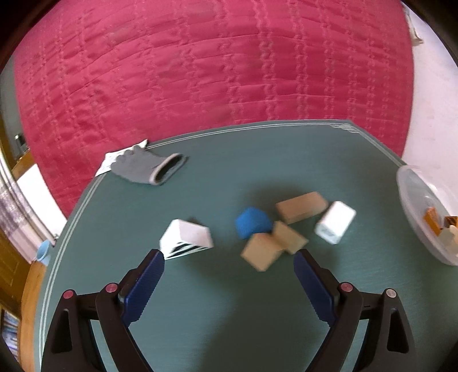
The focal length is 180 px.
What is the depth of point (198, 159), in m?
0.335
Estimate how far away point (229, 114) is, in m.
0.438
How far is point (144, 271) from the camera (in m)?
0.080
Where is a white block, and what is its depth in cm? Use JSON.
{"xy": [333, 225], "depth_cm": 16.4}
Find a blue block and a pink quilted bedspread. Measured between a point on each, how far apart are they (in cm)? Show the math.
Blue block: pixel (253, 221), depth ≈ 18.7 cm
Pink quilted bedspread: pixel (107, 75), depth ≈ 30.1 cm
Offset across the image ≈ 51.6 cm
Depth offset = 30.1 − 18.7 = 11.4 cm
Distance = √(offset across the image² + depth offset²) = √(51.6² + 11.4²) = 52.8 cm
